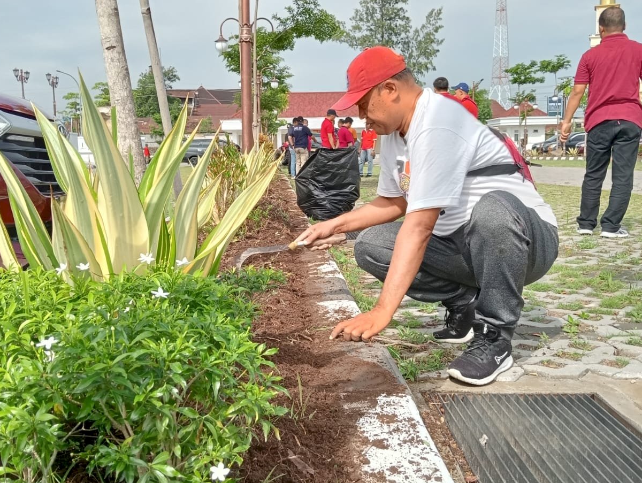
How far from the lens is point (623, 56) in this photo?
5879 millimetres

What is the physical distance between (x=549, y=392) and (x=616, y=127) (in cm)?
405

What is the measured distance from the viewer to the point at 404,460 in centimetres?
180

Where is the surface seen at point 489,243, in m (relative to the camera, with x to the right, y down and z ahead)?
(0.71, 0.01, 2.66)

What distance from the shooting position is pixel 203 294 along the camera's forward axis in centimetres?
171

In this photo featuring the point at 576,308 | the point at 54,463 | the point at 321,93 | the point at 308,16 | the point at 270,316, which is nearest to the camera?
the point at 54,463

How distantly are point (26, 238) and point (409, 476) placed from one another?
4.84 ft

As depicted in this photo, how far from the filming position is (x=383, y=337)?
3.26 m

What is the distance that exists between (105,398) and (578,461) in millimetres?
1627

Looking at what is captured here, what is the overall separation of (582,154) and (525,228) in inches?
1459

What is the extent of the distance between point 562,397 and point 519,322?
106cm

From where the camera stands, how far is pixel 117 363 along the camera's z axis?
1181 millimetres

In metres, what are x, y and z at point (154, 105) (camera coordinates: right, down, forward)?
(-16.35, -13.33, 61.59)

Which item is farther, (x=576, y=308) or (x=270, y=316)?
(x=576, y=308)

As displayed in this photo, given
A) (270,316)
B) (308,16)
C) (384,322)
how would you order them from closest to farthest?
(384,322), (270,316), (308,16)

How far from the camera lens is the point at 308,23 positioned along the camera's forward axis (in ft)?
68.5

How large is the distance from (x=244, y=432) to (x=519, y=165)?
6.45 feet

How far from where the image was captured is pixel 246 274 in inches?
105

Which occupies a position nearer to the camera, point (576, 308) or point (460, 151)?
point (460, 151)

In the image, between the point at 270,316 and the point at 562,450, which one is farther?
the point at 270,316

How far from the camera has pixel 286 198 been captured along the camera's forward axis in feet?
33.1

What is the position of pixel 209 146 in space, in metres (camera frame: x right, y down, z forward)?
(-0.55, -0.47, 3.10)

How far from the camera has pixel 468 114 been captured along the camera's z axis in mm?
2631
